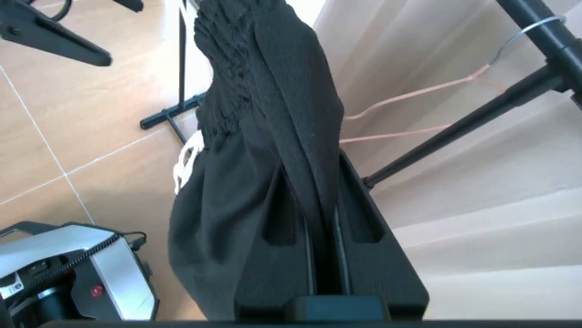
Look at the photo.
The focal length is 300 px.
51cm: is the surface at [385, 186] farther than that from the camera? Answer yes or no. yes
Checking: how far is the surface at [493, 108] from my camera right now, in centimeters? About 31.5cm.
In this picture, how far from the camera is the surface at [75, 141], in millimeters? It's roughly 1225mm from the lens.
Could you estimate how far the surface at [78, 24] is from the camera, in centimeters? Close to 142.0cm.
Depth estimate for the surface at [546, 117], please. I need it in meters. Approximately 0.508m.
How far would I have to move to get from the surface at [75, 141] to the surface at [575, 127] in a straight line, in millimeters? Around 1571mm, point to point.
